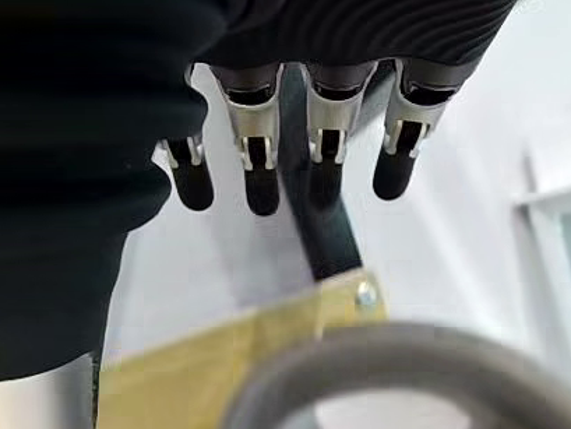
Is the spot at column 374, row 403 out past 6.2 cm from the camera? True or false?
True
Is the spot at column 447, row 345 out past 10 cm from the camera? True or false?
True
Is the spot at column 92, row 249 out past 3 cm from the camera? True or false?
True
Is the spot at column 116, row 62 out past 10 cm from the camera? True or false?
False
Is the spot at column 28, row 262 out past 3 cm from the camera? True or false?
True
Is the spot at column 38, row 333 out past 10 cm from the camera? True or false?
False
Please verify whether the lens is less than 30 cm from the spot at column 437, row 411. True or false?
True
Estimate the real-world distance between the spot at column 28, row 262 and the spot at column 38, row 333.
Around 1.2 cm
